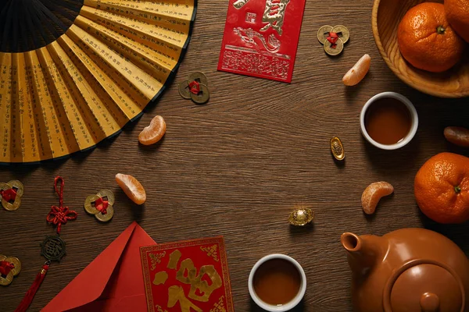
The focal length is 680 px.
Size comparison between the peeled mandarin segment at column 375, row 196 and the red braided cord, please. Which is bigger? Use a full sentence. For the peeled mandarin segment at column 375, row 196 versus the red braided cord, the larger object is the red braided cord.
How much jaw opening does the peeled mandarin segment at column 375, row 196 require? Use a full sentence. The peeled mandarin segment at column 375, row 196 measures 1.9 centimeters across.
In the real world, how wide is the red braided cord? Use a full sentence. The real width of the red braided cord is roughly 2.9 centimeters.
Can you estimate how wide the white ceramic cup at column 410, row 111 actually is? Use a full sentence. Measured across, the white ceramic cup at column 410, row 111 comes to 6.6 centimeters.
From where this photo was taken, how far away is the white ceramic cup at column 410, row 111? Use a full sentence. The distance from the camera to the white ceramic cup at column 410, row 111 is 76.5 centimeters.
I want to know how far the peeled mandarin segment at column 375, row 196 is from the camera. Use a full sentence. In camera coordinates, the peeled mandarin segment at column 375, row 196 has a depth of 76.4 centimeters.
